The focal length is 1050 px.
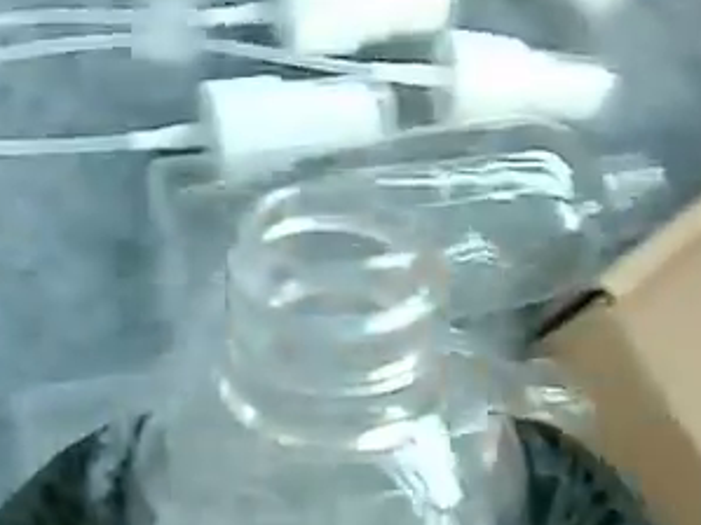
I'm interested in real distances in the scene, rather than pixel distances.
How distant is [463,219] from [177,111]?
0.073 m

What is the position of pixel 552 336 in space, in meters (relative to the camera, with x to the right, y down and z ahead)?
(0.043, 0.016, 0.223)

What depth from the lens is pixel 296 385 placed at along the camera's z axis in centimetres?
10.6

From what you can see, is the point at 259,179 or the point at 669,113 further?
the point at 669,113

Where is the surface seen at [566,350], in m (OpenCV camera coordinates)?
(0.045, 0.018, 0.221)

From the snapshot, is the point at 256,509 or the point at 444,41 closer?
the point at 256,509

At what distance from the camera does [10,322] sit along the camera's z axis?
222 mm

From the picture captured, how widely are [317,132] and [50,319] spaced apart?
2.75 inches

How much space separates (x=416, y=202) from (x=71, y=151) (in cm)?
7.8

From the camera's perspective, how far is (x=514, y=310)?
230 millimetres

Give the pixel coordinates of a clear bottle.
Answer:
(336, 387)

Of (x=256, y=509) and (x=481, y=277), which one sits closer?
(x=256, y=509)

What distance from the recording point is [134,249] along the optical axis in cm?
23.2

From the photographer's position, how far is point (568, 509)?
107 millimetres

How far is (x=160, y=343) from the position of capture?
0.227m

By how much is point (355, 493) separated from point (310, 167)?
138 millimetres

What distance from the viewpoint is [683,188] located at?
0.264 meters

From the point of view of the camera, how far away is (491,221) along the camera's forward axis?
22.1 centimetres
